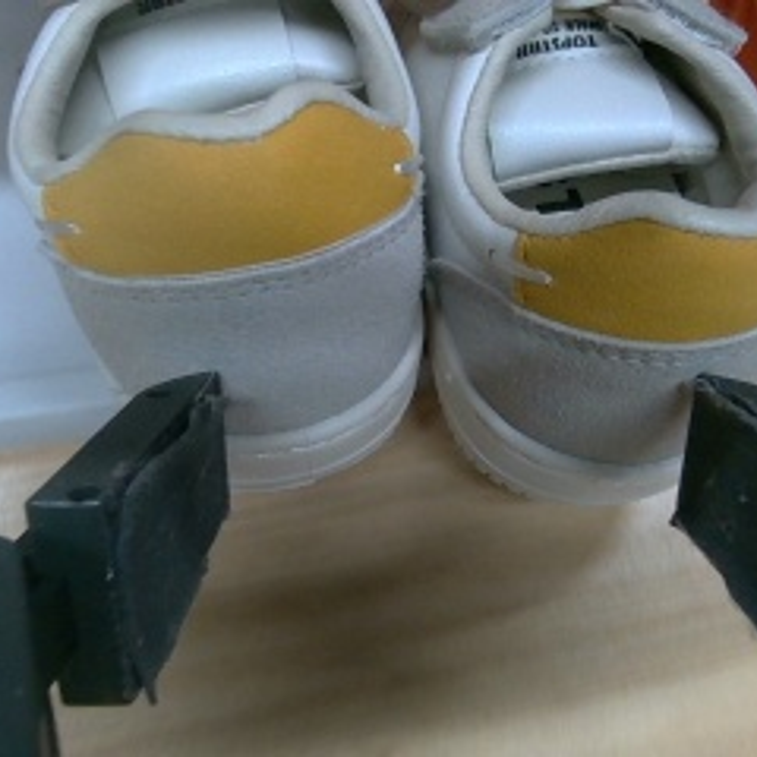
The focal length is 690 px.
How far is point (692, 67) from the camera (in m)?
0.09
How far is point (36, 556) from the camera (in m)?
0.06
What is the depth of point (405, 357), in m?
0.10
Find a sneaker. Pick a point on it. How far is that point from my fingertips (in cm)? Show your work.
Where the fingertips would meet: at (450, 418), depth ≈ 11.2 cm
Sneaker: at (219, 124), depth ≈ 7.2 cm
Ahead = object depth - fingertip depth = 7.2 - 11.2 = -4.0 cm
Right of the fingertips ≈ -2.8 cm
Down from the fingertips ≈ -3.3 cm
Distance = √(ahead² + right² + down²) = √((-4.0)² + (-2.8)² + (-3.3)²) = 5.9 cm
